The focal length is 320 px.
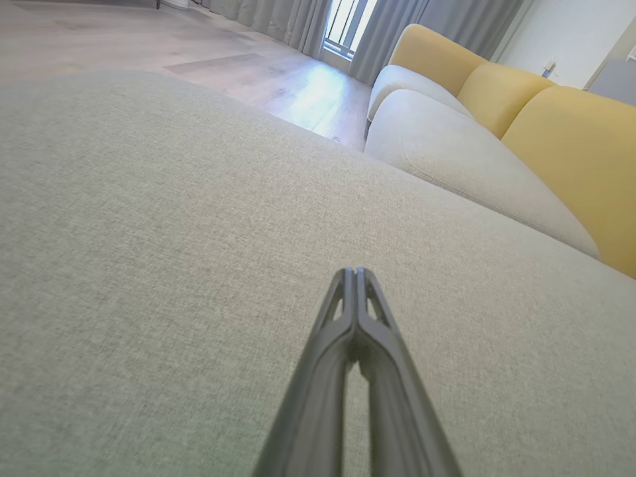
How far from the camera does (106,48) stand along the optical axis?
57.66 inches

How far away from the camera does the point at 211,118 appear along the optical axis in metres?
0.354

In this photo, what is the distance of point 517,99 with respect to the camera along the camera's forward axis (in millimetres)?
1521

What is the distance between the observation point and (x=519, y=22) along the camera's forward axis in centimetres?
273.0

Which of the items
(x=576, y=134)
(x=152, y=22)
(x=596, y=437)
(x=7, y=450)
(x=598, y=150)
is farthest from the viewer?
(x=152, y=22)

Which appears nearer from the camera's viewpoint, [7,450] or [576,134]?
[7,450]

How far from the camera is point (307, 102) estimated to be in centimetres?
199.0

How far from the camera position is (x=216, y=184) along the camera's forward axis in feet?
0.831

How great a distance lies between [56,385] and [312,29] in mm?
3823

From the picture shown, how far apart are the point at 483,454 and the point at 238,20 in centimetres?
403.2

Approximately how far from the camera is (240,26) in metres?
3.218

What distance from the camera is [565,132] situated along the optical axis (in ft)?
3.482

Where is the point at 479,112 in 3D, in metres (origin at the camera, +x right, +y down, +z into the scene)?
(0.975, -0.769, 1.887)

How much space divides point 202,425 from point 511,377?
0.188 m

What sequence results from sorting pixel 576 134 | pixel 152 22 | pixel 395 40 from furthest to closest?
1. pixel 395 40
2. pixel 152 22
3. pixel 576 134

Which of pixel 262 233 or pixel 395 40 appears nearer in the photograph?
pixel 262 233

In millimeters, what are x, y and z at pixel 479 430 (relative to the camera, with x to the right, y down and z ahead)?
(90, 108, 167)

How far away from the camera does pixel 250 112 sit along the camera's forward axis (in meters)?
0.416

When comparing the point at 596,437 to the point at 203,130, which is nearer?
the point at 596,437

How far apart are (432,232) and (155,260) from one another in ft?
0.762

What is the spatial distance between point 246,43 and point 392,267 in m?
2.991

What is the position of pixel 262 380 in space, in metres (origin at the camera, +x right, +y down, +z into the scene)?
(-0.027, 0.068, 0.154)

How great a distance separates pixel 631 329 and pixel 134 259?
1.478 ft
